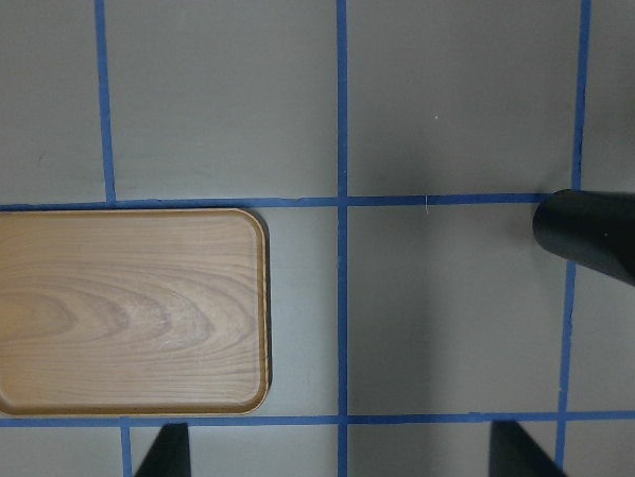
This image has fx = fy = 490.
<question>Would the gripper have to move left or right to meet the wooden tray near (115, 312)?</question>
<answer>left</answer>
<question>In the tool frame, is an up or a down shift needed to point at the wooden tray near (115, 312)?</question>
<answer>down</answer>
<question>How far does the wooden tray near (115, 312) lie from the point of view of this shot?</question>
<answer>52.8 centimeters</answer>
